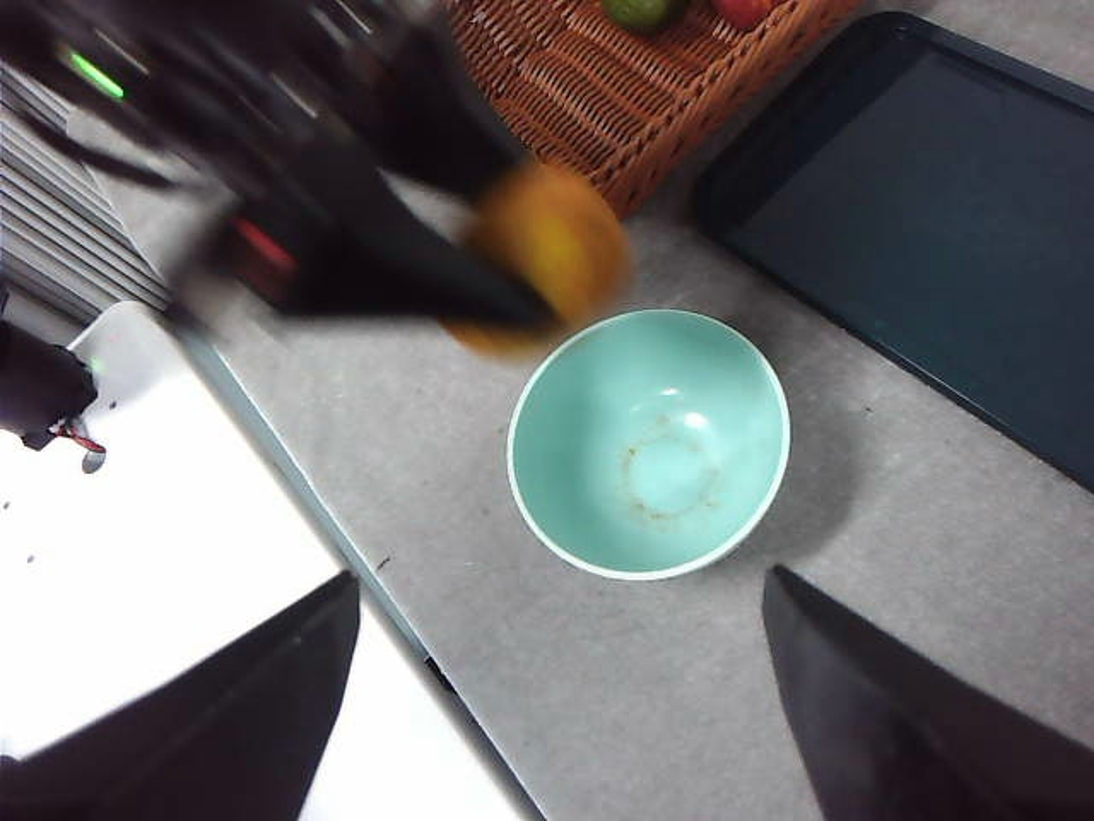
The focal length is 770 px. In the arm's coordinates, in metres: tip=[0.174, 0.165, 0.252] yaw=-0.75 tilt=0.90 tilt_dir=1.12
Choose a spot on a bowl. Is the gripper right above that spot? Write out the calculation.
Bowl: at (652, 442)
Spot straight below the gripper: (752, 727)
Gap right in the image ≈ -0.034 m
Gap up in the image ≈ 0.129 m
Image right, in the arm's axes = (cos(yaw), sin(yaw)) = (cos(-0.75), sin(-0.75)) = (0.732, -0.682)
Image up, in the arm's axes = (-sin(yaw), cos(yaw)) = (0.682, 0.732)
Move = gap right · image right + gap up · image up = -0.034 · (0.732, -0.682) + 0.129 · (0.682, 0.732) = (0.063, 0.118) m
Goal = tip + move = (0.174, 0.165) + (0.063, 0.118) = (0.237, 0.283) m
Distance to move = √(0.063² + 0.118²) = 0.134 m
Lined up (within 0.02 m)? 0.134 ≥ 0.02, so no
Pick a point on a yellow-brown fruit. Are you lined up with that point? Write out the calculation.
Yellow-brown fruit: at (544, 250)
Spot straight below the gripper: (752, 727)
Gap right in the image ≈ -0.020 m
Gap up in the image ≈ 0.102 m
Image right, in the arm's axes = (cos(yaw), sin(yaw)) = (cos(-0.75), sin(-0.75)) = (0.732, -0.682)
Image up, in the arm's axes = (-sin(yaw), cos(yaw)) = (0.682, 0.732)
Move = gap right · image right + gap up · image up = -0.020 · (0.732, -0.682) + 0.102 · (0.682, 0.732) = (0.055, 0.088) m
Goal = tip + move = (0.174, 0.165) + (0.055, 0.088) = (0.229, 0.253) m
Distance to move = √(0.055² + 0.088²) = 0.104 m
Lined up (within 0.02 m)? 0.104 ≥ 0.02, so no
